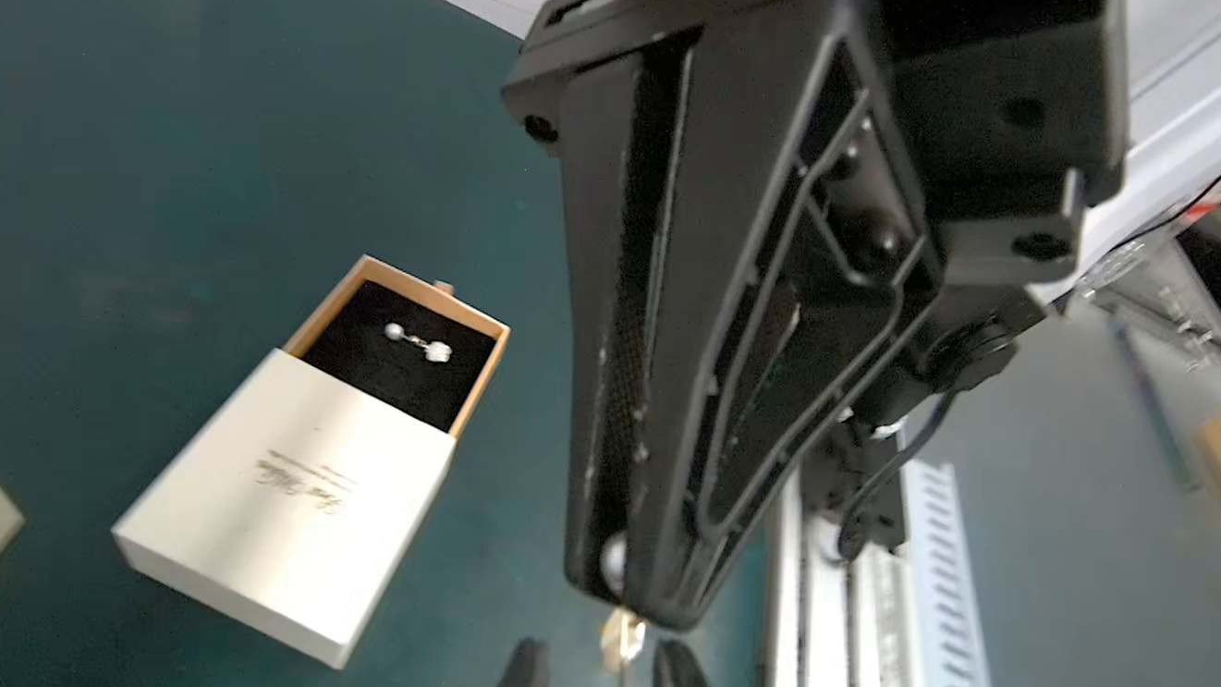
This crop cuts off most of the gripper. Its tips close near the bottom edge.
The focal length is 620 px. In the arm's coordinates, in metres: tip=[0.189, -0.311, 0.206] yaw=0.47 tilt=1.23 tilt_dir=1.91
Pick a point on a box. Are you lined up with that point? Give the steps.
Box: at (277, 519)
Going straight down, the gripper lands at: (606, 676)
Gap right in the picture ≈ -0.078 m
Gap up in the picture ≈ 0.082 m
Picture right, in the arm's axes = (cos(yaw), sin(yaw)) = (cos(0.47), sin(0.47)) = (0.892, 0.453)
Picture up, in the arm's axes = (-sin(yaw), cos(yaw)) = (-0.453, 0.892)
Move = gap right * picture right + gap up * picture up = -0.078 * (0.892, 0.453) + 0.082 * (-0.453, 0.892) = (-0.107, 0.038) m
Target = tip + move = (0.189, -0.311) + (-0.107, 0.038) = (0.082, -0.273) m
Length of the move = sqrt((-0.107)^2 + 0.038^2) = 0.114 m
Lined up (within 0.02 m)? 0.114 >= 0.02, so no
